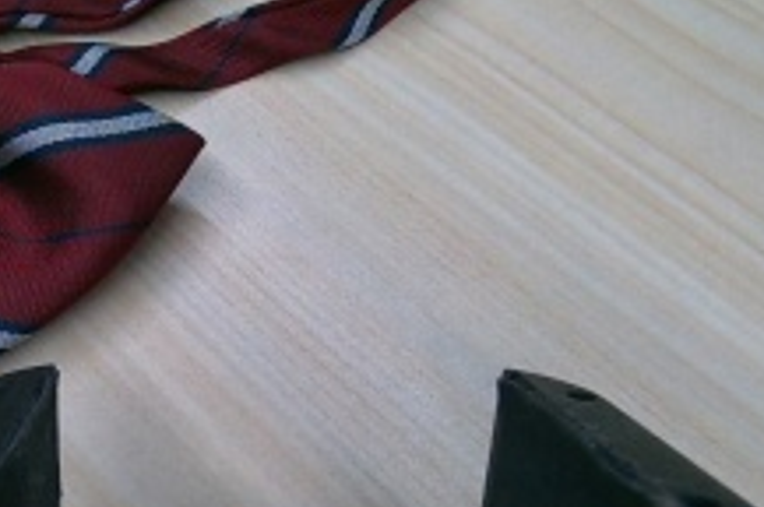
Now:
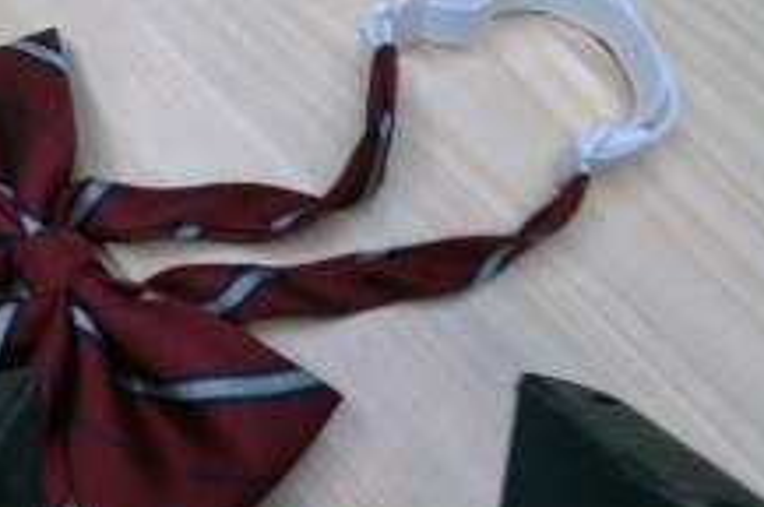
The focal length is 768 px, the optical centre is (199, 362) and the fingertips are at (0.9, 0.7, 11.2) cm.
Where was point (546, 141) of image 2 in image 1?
out of view
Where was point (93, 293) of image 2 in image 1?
out of view
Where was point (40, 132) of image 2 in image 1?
out of view
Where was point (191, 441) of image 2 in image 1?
[37, 200]
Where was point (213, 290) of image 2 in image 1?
[57, 61]
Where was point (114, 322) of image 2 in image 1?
out of view
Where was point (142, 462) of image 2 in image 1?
out of view
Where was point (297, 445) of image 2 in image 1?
[157, 190]
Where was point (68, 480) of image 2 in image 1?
out of view
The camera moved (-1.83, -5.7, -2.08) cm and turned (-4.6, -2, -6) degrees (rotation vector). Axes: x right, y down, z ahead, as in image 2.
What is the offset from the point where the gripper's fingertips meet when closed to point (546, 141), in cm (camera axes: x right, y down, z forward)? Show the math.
Match in image 1: out of view, so can't triangulate
Depth ≈ 18.4 cm
Right of the camera = (x − centre x) × depth ÷ focal length = (546 − 199) × 18.4 ÷ 768 = 8.3 cm
Down from the camera = (y − centre y) × depth ÷ focal length = (141 − 362) × 18.4 ÷ 768 = -5.3 cm
Offset = (right, down, depth) − fingertips = (8.3, -5.3, 18.4) − (0.9, 0.7, 11.2) = (7.4, -6.0, 7.2) cm
Between the fingers? no
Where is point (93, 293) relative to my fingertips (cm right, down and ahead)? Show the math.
Match in image 1: out of view, so can't triangulate
Depth ≈ 15.7 cm
Right of the camera = (x − centre x) × depth ÷ focal length = (93 − 199) × 15.7 ÷ 768 = -2.2 cm
Down from the camera = (y − centre y) × depth ÷ focal length = (293 − 362) × 15.7 ÷ 768 = -1.4 cm
Offset = (right, down, depth) − fingertips = (-2.2, -1.4, 15.7) − (0.9, 0.7, 11.2) = (-3.1, -2.1, 4.5) cm
Between the fingers? no
